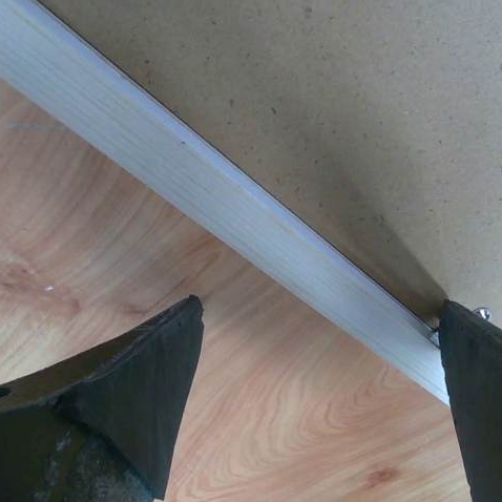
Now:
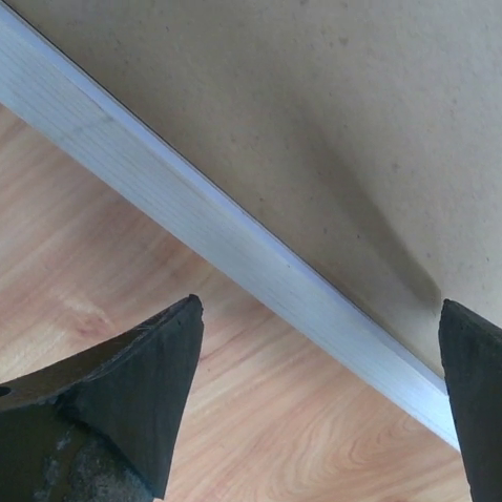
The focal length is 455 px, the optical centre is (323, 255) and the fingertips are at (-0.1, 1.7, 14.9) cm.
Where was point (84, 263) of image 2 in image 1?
out of view
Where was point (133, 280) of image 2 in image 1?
[54, 223]
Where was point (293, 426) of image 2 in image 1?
[258, 387]
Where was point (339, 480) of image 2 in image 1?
[318, 446]
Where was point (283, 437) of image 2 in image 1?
[248, 399]
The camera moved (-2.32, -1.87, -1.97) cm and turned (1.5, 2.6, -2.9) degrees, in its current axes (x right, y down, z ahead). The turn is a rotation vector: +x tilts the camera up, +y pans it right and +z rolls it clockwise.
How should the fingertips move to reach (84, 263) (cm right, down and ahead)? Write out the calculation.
Match in image 1: out of view, so can't triangulate
Depth by eye ≈ 14.5 cm
Right of the camera = (x - centre x) * depth / focal length = (84 - 323) * 14.5 / 455 = -7.6 cm
Down from the camera = (y - centre y) * depth / focal length = (263 - 255) * 14.5 / 455 = 0.3 cm
Offset = (right, down, depth) - fingertips = (-7.6, 0.3, 14.5) - (-0.1, 1.7, 14.9) = (-7.5, -1.4, -0.4) cm
Between the fingers? no
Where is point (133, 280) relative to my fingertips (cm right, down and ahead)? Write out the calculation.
Match in image 1: (54, 223)
Lens distortion: small
Without the rotation = (54, 223) rotated by (-1.5, -2.6, 2.9) degrees = (28, 220)
Parallax in x = 28 - 133 = -105 px
Pixels from centre = 28 - 323 = -295 px
Depth = (focal length * move right - pixels from centre * move ahead) / parallax = (455 * (-2.32) - (-295) * (-1.97)) / (-105) = (-1055.6 - 581.15) / (-105) = -1636.75 / (-105) = 15.6 cm
Right of the camera = (x - centre x) * depth / focal length = (133 - 323) * 15.6 / 455 = -6.5 cm
Down from the camera = (y - centre y) * depth / focal length = (280 - 255) * 15.6 / 455 = 0.9 cm
Offset = (right, down, depth) - fingertips = (-6.5, 0.9, 15.6) - (-0.1, 1.7, 14.9) = (-6.4, -0.8, 0.7) cm
Between the fingers? no
